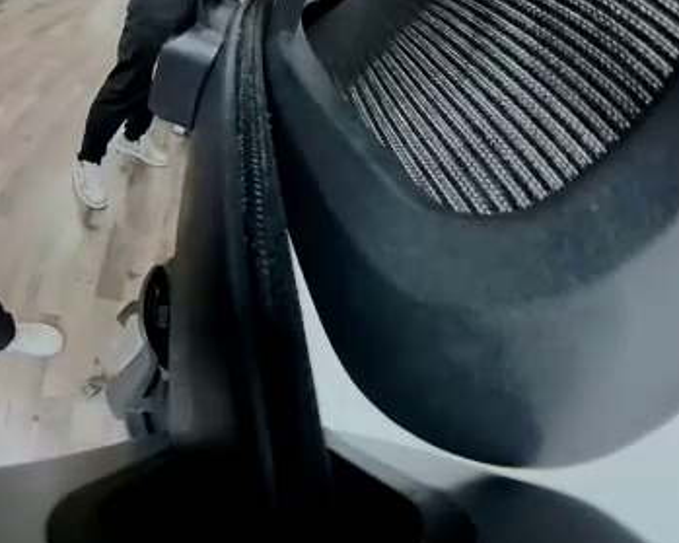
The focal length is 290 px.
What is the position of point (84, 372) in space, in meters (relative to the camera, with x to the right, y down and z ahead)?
(-0.829, 0.338, 0.708)

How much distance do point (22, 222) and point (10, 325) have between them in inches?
17.29

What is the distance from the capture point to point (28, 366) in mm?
567

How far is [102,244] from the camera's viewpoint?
0.927 meters

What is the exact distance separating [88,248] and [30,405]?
2.049 ft

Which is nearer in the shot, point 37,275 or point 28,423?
point 28,423

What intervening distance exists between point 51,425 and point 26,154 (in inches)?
44.83

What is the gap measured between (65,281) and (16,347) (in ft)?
0.971

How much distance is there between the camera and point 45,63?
0.986 meters

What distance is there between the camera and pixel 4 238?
0.625 m

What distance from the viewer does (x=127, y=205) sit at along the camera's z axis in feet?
3.547

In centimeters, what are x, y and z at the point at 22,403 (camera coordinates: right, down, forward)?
(-92.9, 40.2, 51.0)

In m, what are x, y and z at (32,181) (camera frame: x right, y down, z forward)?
(-1.213, -0.396, 0.766)

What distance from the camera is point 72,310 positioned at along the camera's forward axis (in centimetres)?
75.4

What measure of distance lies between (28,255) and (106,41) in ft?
6.316

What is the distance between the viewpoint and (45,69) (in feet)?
3.207

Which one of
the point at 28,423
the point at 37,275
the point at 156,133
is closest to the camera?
the point at 28,423

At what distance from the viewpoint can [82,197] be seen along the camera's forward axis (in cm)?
90.7

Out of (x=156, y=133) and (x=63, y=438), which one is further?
(x=156, y=133)

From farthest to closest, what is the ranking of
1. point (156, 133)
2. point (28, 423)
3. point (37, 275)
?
point (156, 133) → point (37, 275) → point (28, 423)

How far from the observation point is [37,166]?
2.639ft

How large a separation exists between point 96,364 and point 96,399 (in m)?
0.124
